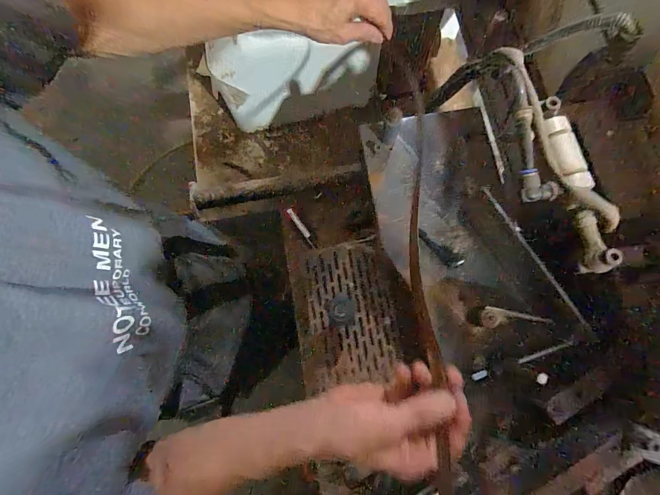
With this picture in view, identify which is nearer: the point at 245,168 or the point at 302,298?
the point at 302,298

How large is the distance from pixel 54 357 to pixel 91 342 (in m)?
0.030

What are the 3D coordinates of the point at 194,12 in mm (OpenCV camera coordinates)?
(-148, -257, 354)

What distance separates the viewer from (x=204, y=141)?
85.4 cm

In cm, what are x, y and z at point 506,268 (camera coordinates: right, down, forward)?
(22.8, 2.6, 41.8)

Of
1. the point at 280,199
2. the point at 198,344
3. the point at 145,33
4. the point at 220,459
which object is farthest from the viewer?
the point at 280,199

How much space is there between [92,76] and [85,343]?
158.3 cm

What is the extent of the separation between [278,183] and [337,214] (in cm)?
15.3

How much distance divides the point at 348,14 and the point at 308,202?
418 mm

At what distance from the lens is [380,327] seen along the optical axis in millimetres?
484

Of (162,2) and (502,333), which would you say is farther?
(502,333)

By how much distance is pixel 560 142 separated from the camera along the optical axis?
0.334 metres

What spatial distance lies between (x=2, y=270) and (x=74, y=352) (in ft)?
0.233

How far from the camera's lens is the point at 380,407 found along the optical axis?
0.286m

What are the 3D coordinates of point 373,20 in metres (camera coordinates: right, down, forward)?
(0.053, -0.276, 0.395)

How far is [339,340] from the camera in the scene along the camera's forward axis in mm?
488

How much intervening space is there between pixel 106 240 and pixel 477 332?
0.428 meters

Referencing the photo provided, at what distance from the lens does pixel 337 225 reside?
0.765 m

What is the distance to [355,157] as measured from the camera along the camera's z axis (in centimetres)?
80.4

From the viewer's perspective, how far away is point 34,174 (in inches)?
9.84

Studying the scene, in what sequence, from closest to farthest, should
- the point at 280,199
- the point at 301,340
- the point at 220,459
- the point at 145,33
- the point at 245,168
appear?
the point at 220,459 → the point at 145,33 → the point at 301,340 → the point at 280,199 → the point at 245,168

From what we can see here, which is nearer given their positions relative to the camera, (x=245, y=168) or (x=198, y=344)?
(x=198, y=344)

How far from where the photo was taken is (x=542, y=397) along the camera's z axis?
371mm
